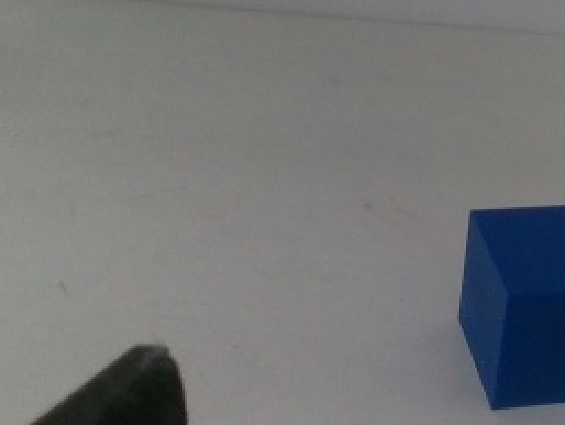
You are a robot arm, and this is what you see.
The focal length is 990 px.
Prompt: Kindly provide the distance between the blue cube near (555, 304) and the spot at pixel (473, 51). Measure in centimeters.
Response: approximately 31.1 cm

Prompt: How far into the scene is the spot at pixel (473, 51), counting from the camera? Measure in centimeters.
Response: approximately 60.0 cm

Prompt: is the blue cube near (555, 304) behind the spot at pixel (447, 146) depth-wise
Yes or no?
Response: no

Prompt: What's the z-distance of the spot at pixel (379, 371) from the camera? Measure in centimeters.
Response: approximately 36.2 cm

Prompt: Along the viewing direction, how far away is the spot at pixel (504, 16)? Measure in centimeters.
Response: approximately 62.6 cm

